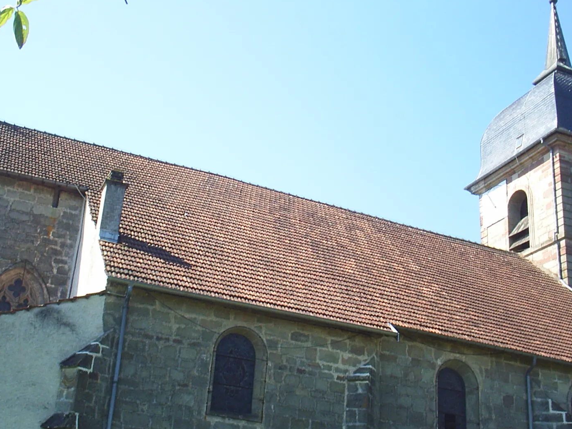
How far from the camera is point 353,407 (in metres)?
14.0

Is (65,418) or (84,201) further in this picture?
(84,201)

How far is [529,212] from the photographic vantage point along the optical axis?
24660mm

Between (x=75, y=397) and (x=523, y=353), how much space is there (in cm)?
914

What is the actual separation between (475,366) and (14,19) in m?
14.0

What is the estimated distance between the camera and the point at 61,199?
16617 mm

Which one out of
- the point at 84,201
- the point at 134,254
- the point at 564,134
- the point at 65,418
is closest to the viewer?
the point at 65,418

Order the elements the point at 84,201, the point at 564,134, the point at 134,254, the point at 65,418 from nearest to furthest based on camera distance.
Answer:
the point at 65,418
the point at 134,254
the point at 84,201
the point at 564,134

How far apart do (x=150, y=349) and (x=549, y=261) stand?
46.5 feet

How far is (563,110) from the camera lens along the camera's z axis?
80.9ft

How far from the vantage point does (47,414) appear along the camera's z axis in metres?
12.0

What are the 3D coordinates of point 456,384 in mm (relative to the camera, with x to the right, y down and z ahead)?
(3452, 3445, 15847)

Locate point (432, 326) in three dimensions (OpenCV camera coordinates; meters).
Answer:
(2.93, 2.23, 15.66)

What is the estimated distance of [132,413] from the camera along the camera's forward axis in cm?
1261

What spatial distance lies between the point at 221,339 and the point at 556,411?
7145 mm

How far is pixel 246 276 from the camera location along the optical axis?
1486 centimetres

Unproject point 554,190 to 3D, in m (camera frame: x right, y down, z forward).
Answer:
(8.10, -0.71, 23.74)

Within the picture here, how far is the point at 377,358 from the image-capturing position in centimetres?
1488

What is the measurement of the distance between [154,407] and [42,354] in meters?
1.99

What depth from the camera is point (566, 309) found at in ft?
65.3

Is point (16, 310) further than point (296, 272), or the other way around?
point (296, 272)

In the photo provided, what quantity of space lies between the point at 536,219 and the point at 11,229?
15.7 metres

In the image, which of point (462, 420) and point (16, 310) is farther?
point (462, 420)
